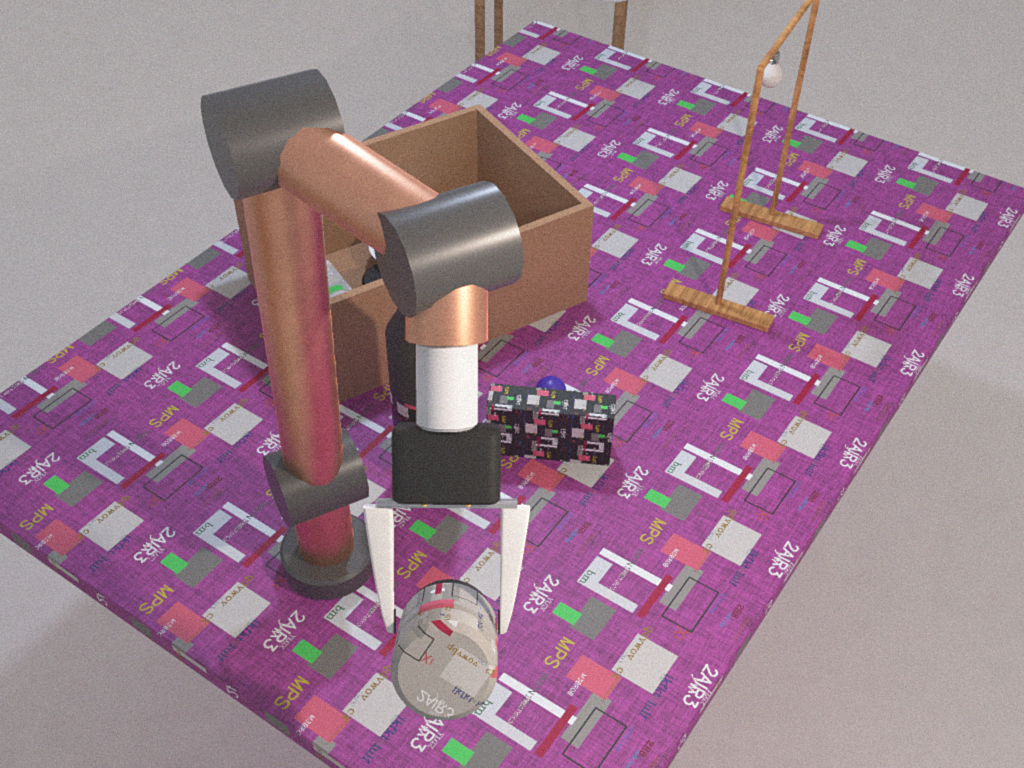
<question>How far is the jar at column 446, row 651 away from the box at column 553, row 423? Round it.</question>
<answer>approximately 0.6m</answer>
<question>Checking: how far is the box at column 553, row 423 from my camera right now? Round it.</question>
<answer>approximately 1.4m</answer>
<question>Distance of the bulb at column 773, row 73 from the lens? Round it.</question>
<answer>approximately 1.5m</answer>
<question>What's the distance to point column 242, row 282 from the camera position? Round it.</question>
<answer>approximately 1.7m</answer>
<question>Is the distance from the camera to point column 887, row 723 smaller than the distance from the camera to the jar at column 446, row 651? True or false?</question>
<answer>false</answer>
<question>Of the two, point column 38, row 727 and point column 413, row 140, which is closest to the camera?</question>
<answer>point column 413, row 140</answer>
